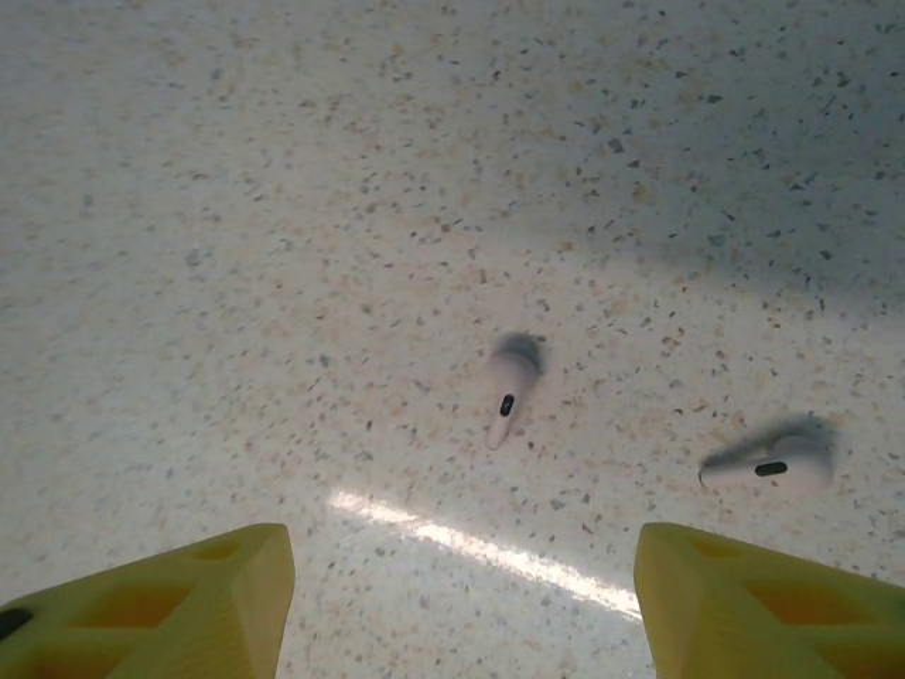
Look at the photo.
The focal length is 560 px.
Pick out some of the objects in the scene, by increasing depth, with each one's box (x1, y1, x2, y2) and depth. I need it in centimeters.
- white wireless earbud: [699, 436, 833, 492], 14.4 cm
- white wireless earbud: [486, 351, 539, 450], 17.0 cm

